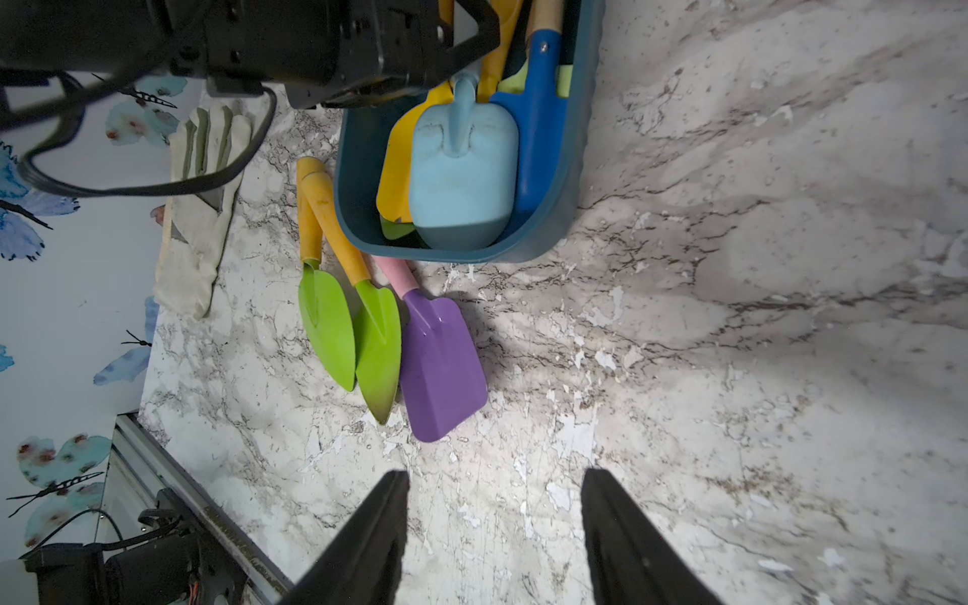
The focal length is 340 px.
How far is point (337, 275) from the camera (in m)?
0.324
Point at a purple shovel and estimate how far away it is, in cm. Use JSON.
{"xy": [441, 372], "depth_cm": 24.5}
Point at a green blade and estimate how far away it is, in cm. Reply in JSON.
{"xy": [324, 309], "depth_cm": 28.9}
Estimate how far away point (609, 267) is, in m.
0.205
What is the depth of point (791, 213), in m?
0.167
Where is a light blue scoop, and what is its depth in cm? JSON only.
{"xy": [465, 133], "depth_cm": 20.5}
